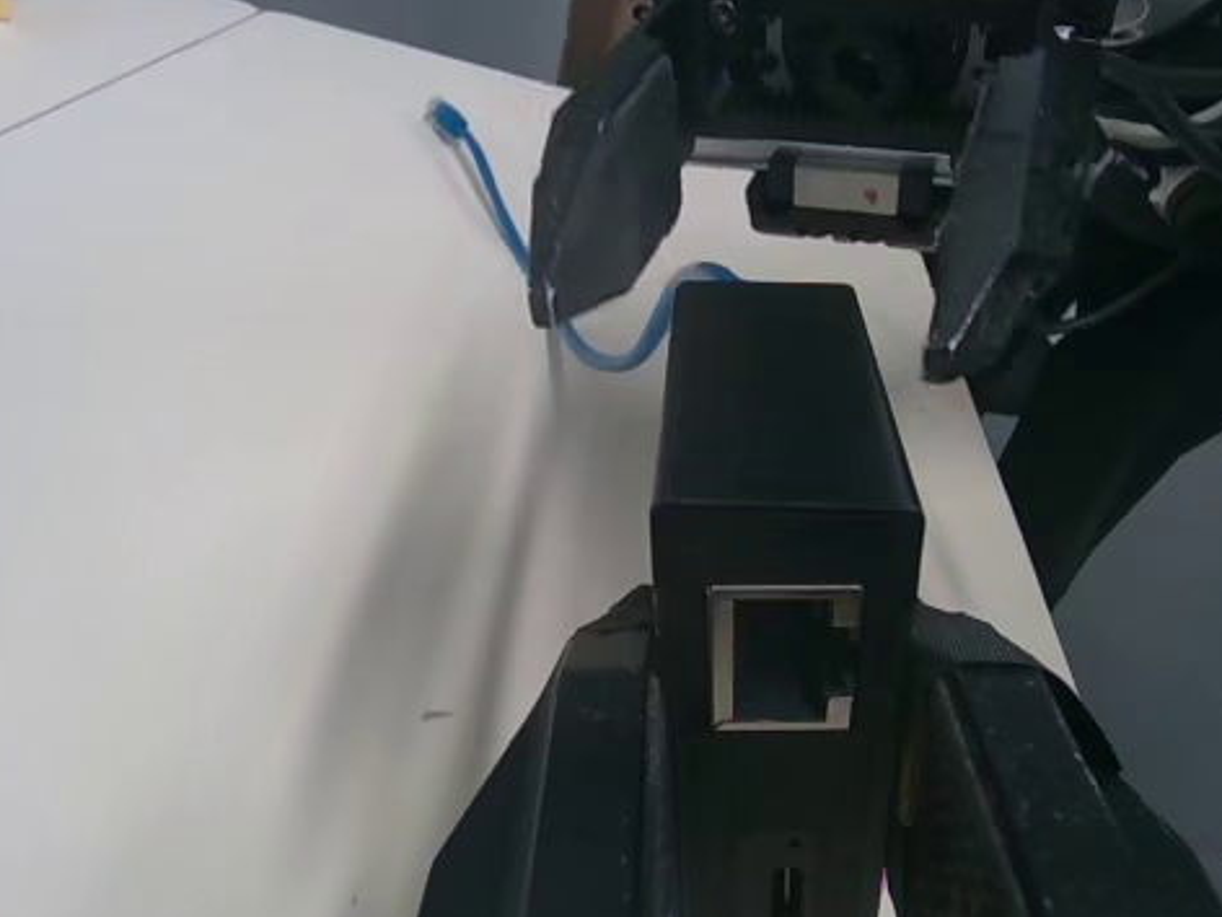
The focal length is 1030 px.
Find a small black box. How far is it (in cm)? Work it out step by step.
Pixel: (785, 617)
Endpoints: (658, 637), (907, 637)
Span in pixels = 907 - 658 = 249 px
True span ~ 1.9 cm
Distance = focal length * true span / span in pixels = 1030 * 1.9 / 249 = 7.9 cm
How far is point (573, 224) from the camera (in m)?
0.14
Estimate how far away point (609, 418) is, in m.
0.32
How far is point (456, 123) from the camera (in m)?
0.47
